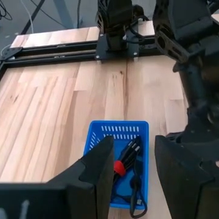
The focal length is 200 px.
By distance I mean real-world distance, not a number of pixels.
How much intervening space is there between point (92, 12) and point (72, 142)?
2.40 m

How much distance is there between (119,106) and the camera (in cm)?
47.4

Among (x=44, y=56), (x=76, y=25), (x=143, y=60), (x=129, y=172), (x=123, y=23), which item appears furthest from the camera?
(x=76, y=25)

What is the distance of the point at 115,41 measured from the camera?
21.37 inches

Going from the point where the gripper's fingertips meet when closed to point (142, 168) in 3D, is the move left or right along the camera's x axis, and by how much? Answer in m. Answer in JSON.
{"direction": "right", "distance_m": 0.043}

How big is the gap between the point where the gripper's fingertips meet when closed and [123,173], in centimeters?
26.5

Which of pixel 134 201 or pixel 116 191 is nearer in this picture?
pixel 134 201

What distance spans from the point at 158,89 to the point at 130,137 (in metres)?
0.15

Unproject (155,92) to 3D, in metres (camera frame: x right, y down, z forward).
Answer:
(0.115, -0.041, 0.481)

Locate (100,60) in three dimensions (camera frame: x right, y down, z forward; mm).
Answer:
(-26, -144, 591)

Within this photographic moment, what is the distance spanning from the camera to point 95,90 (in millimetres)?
521

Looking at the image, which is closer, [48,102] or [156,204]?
[156,204]

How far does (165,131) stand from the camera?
16.31 inches

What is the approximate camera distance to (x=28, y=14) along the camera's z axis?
8.879 ft

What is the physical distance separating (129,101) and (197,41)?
24.6cm

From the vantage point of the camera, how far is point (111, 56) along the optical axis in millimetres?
558

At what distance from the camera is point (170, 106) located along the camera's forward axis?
450 mm

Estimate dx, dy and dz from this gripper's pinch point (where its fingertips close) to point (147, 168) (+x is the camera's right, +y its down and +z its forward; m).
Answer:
(0.046, 0.076, 0.206)

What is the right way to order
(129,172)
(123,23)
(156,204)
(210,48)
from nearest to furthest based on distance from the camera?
(210,48) → (156,204) → (129,172) → (123,23)

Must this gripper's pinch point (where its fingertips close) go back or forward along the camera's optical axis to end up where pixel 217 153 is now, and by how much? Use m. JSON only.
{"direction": "forward", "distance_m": 0.118}

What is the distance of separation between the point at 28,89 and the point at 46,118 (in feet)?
0.44

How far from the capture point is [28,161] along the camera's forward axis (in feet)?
1.41

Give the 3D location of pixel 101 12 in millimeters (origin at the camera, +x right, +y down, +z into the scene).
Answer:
(-18, -233, 473)

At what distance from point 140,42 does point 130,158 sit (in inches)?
13.92

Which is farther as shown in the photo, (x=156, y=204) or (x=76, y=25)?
(x=76, y=25)

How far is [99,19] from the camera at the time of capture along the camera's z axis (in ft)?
1.63

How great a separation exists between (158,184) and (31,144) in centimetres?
29.1
